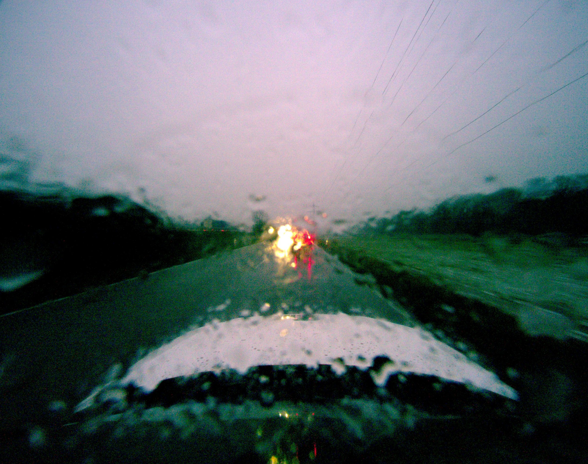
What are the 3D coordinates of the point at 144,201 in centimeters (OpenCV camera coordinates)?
(-1031, -192, 1476)

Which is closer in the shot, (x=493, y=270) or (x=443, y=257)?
(x=493, y=270)

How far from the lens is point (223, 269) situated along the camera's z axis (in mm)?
9432

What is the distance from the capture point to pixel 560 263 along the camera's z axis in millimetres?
24624

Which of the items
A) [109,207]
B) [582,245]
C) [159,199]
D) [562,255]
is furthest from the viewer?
[582,245]

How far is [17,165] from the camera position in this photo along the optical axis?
10.2m

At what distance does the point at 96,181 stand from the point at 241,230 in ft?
38.5

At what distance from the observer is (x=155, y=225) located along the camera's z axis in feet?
49.6

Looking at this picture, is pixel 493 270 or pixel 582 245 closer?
pixel 493 270

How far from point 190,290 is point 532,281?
24.5 m

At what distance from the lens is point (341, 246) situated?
18625mm

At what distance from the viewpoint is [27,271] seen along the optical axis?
8148 millimetres

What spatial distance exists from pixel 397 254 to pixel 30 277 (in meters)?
40.8

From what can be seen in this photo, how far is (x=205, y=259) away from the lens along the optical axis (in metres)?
13.3

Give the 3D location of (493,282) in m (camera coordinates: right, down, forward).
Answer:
(15.53, 4.10, 17.50)

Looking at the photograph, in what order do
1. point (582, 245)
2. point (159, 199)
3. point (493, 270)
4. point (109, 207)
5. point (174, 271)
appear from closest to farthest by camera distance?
point (174, 271) → point (109, 207) → point (159, 199) → point (493, 270) → point (582, 245)

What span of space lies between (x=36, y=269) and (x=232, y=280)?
7.59 m

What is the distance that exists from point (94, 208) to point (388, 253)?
41.6m

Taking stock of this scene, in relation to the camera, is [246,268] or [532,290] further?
[532,290]

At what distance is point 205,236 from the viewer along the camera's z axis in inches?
1596

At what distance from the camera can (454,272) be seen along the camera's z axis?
70.6 ft

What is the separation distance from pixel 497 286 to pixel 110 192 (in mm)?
28909

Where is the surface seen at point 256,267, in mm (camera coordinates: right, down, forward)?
(-1862, 1605, 9801)
